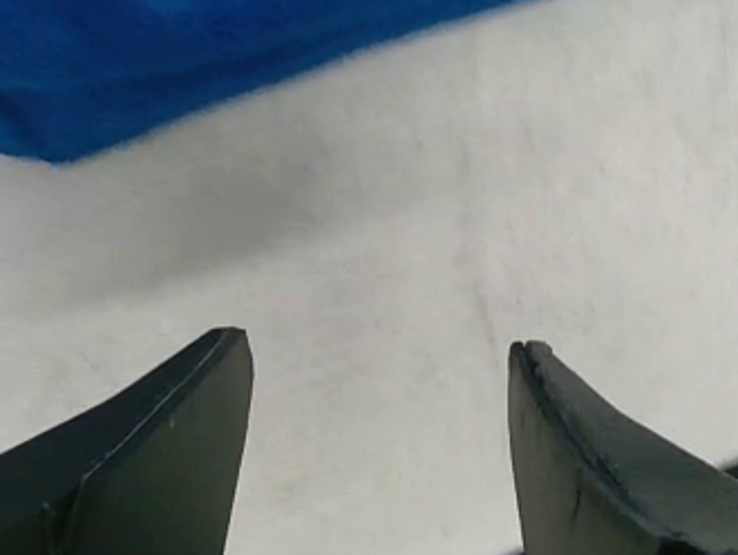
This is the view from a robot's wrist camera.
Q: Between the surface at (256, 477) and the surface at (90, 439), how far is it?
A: It's about 14.7 cm.
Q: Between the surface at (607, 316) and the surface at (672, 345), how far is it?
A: It's about 3.0 cm.
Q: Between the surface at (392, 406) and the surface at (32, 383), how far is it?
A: It's about 9.4 cm.
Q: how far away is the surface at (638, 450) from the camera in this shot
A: It's 9.3 cm away.
